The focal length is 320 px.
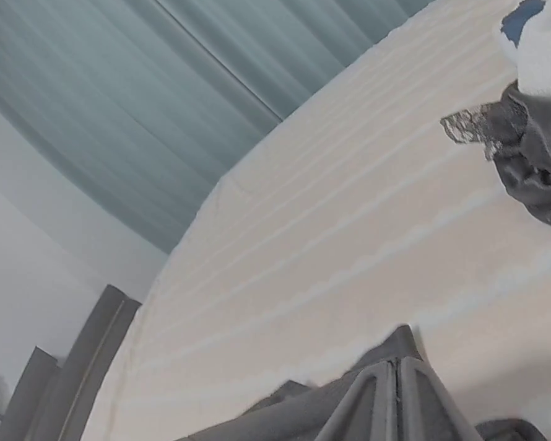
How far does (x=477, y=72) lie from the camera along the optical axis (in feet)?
1.002

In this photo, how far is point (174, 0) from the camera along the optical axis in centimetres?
136.2

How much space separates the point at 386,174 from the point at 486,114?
17.8cm

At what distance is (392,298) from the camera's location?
0.723ft

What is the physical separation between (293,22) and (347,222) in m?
1.274

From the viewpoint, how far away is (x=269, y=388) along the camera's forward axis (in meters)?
0.280

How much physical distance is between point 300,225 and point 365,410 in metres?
0.373

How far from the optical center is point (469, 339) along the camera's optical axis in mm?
149

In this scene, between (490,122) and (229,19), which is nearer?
(490,122)

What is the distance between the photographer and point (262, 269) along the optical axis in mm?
454

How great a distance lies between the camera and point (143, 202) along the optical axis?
2.376m

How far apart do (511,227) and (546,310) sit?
0.064m

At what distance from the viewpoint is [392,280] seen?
231 millimetres

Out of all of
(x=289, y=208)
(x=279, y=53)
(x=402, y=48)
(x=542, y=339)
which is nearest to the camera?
(x=542, y=339)

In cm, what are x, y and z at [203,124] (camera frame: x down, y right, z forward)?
(-51.6, -41.3, 178.4)

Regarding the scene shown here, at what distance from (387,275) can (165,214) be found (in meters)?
2.352

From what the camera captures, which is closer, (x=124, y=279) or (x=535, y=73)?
(x=535, y=73)

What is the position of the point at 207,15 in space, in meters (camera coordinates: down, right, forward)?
(-0.920, -0.367, 1.373)

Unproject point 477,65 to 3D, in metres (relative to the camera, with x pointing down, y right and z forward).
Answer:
(-0.196, 0.239, 0.317)

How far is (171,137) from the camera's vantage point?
1919mm

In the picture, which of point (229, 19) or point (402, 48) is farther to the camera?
point (229, 19)

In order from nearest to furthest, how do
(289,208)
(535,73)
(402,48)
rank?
(535,73)
(289,208)
(402,48)

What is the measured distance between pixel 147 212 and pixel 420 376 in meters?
2.576
